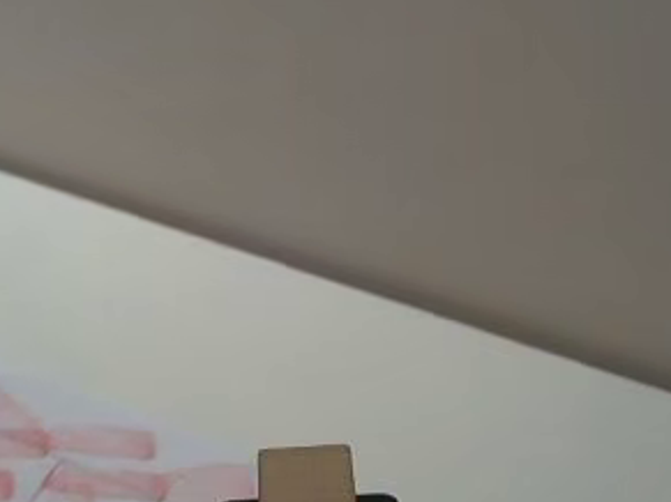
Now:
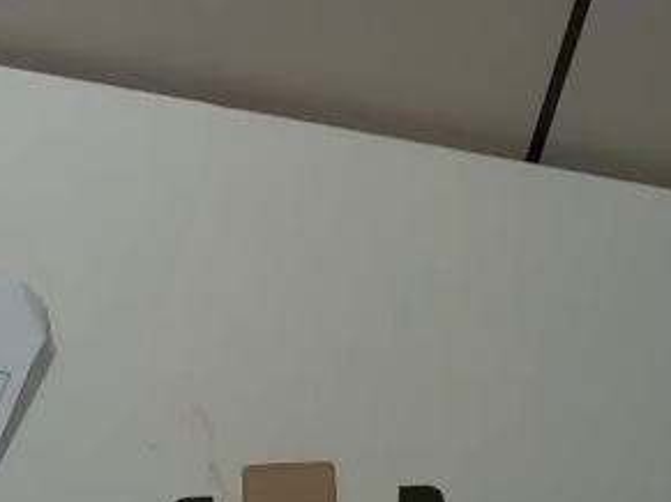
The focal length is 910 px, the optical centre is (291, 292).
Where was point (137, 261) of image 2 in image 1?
[450, 486]
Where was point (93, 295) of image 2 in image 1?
out of view
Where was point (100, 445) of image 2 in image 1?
out of view
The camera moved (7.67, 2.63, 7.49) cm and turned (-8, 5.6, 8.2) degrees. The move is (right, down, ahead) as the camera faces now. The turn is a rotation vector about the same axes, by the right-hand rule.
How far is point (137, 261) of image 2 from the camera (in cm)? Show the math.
In image 1: (450, 486)
Lens distortion: small
With the camera's turn undone = (450, 486) rotated by (8, -5.6, -8.2) degrees = (374, 337)
Disparity in x = 374 - 137 = 237 px
Pixels from centre = 374 - 291 = 83 px
Depth = (focal length * move right - pixels from centre * move ahead) / disparity = (910 * 7.67 - 83 * 7.49) / 237 = (6979.7 - 621.67) / 237 = 6358.03 / 237 = 26.8 cm
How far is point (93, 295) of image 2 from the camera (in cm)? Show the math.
In image 1: out of view, so can't triangulate
Depth by eye ≈ 25.7 cm
